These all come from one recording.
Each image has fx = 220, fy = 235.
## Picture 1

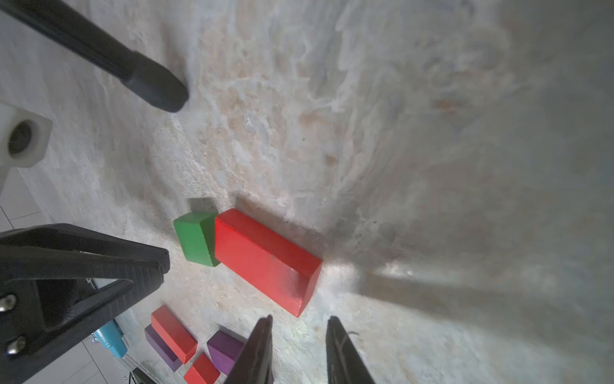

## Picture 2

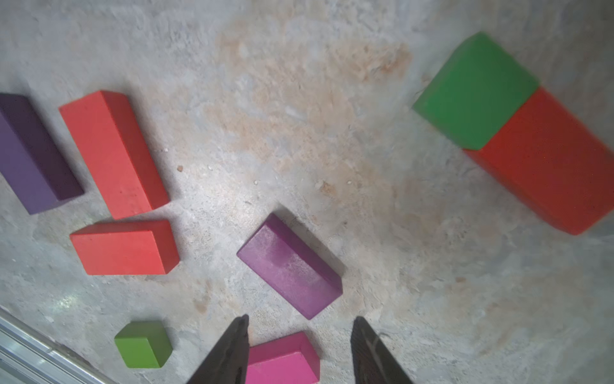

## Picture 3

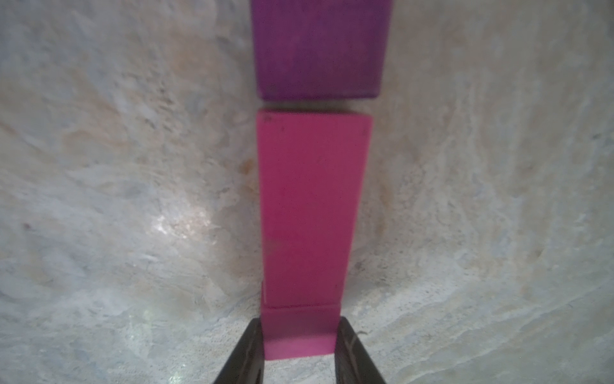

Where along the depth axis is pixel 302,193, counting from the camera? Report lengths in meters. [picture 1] 0.104 m
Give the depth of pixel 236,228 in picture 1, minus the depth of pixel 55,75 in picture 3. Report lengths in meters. 0.060 m
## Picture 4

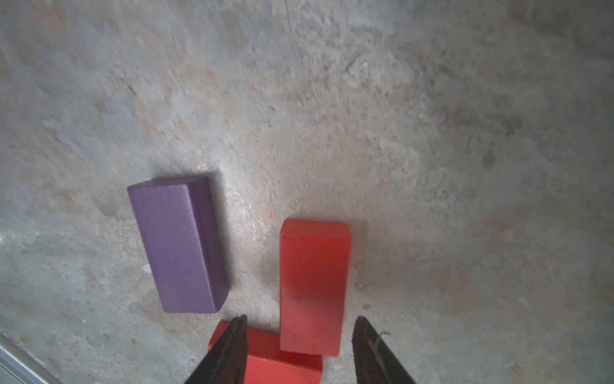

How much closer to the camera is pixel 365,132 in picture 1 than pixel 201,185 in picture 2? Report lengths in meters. 0.055 m
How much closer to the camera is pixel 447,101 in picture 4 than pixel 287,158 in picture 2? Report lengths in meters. 0.035 m
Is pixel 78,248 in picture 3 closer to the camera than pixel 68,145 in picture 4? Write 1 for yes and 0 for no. 1
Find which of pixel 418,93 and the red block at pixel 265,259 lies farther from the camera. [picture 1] The red block at pixel 265,259
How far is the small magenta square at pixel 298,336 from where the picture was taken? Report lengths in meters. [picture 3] 0.086 m
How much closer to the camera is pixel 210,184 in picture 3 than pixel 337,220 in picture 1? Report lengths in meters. 0.026 m
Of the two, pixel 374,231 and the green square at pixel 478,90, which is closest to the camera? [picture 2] The green square at pixel 478,90
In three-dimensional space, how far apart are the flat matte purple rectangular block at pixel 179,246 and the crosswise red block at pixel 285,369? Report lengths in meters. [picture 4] 0.082 m
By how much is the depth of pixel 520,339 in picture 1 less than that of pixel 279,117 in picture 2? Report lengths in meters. 0.042 m
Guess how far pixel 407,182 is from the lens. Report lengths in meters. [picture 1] 0.078 m
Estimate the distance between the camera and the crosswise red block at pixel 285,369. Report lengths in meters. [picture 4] 0.115 m
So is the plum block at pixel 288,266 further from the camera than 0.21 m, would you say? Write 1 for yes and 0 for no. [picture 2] 0
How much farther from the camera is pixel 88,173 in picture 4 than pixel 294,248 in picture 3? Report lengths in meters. 0.044 m
